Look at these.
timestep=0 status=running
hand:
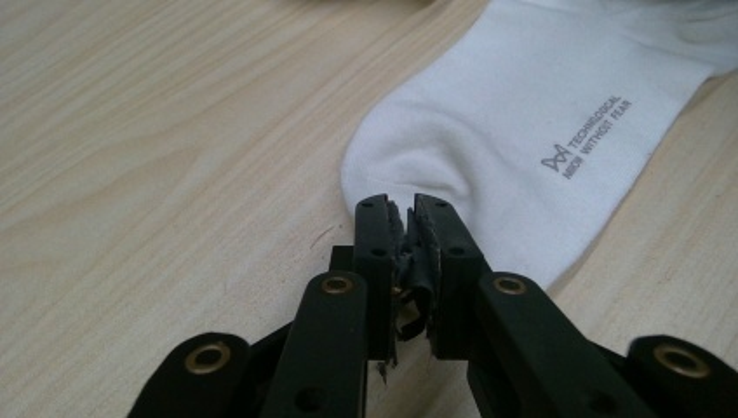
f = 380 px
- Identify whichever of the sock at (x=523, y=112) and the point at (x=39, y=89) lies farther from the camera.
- the point at (x=39, y=89)
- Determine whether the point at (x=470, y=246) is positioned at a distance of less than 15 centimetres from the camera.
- yes
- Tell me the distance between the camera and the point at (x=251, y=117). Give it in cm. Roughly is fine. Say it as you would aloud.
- fourteen centimetres
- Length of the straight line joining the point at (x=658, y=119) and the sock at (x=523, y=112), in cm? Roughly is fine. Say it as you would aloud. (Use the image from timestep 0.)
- five centimetres
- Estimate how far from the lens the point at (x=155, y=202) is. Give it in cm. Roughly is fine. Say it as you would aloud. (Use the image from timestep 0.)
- thirteen centimetres
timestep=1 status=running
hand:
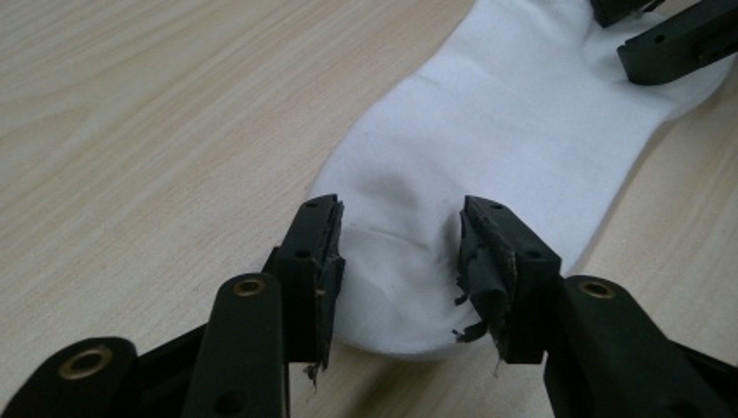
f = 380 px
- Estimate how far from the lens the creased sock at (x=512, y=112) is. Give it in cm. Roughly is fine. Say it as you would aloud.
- fourteen centimetres
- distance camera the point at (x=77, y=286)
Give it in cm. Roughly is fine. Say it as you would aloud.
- eleven centimetres
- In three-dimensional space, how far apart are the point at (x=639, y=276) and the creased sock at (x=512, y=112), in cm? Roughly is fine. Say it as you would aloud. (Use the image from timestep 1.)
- seven centimetres
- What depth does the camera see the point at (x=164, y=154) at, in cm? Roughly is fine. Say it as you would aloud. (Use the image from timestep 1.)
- fourteen centimetres
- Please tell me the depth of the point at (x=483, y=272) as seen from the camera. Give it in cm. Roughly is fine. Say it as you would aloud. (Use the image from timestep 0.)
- seven centimetres
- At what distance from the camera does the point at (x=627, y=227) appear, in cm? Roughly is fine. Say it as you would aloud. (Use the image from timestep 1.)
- twelve centimetres
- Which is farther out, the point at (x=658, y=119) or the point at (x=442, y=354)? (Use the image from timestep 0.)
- the point at (x=658, y=119)
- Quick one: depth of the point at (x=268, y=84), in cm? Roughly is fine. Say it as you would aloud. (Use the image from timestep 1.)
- fifteen centimetres
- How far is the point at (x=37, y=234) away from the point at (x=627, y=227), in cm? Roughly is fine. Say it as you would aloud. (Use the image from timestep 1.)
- nineteen centimetres
